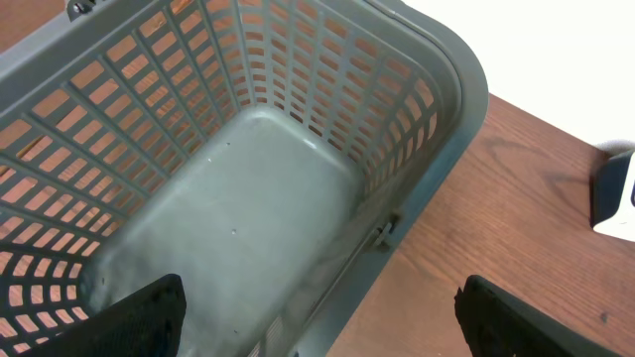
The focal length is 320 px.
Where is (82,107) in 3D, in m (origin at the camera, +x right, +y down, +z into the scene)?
(-0.204, -0.062, 0.275)

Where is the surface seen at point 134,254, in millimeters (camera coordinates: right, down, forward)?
(-240, 98, 415)

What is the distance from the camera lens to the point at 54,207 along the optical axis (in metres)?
0.312

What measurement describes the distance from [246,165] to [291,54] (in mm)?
179

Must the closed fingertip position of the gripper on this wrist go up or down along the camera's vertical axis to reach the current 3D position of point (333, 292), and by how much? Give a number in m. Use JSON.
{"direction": "down", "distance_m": 0.034}

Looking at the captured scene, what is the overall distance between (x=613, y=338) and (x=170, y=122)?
656mm

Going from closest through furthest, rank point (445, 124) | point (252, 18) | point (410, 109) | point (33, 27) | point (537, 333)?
point (537, 333) < point (445, 124) < point (410, 109) < point (252, 18) < point (33, 27)

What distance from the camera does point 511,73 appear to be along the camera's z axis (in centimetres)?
52.7

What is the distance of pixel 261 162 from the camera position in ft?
1.551

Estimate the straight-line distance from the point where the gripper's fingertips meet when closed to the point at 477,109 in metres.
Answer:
0.189

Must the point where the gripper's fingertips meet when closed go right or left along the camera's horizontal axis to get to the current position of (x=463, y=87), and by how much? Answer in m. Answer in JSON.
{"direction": "right", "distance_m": 0.104}

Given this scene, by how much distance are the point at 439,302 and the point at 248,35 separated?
0.430m

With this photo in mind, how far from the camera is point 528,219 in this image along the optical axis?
0.501 metres

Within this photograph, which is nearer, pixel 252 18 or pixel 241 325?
pixel 252 18

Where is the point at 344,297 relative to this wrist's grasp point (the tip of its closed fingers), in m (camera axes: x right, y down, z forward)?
(0.016, 0.037, 0.096)

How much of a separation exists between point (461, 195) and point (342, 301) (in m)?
0.385

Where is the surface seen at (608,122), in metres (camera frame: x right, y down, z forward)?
(0.461, -0.090, 0.508)

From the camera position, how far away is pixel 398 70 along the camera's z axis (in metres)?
0.281

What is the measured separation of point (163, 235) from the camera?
0.427m

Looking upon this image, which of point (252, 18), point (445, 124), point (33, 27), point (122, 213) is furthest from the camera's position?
point (33, 27)

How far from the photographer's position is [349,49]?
30.0 centimetres

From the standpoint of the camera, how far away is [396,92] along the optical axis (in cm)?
30.0

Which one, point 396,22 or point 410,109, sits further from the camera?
point 410,109

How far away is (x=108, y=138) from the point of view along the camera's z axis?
1.037 feet

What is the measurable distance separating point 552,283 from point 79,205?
62.1cm

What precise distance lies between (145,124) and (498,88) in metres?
0.559

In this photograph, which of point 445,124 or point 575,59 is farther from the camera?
point 575,59
